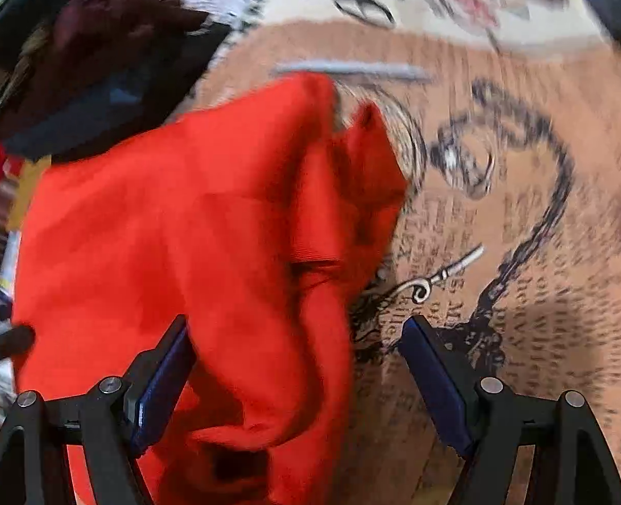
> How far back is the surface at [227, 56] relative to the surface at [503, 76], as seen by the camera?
Approx. 72 mm.
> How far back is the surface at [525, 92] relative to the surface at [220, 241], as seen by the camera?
Approx. 68 mm.
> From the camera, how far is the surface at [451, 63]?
Approx. 198 mm.
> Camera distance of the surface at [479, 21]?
Approx. 212 mm.
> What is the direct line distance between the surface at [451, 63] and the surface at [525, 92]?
Approx. 64 mm.
